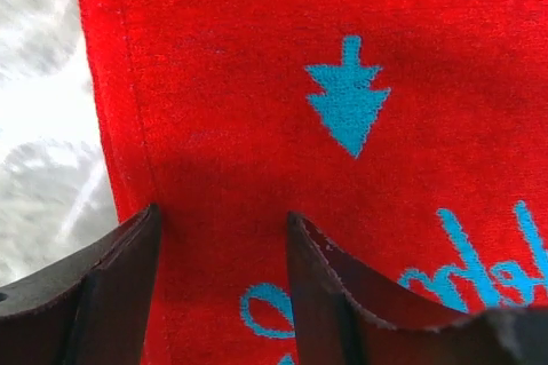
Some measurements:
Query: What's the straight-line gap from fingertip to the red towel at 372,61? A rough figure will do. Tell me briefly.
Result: 7 cm.
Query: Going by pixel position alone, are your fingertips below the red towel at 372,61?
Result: Yes.
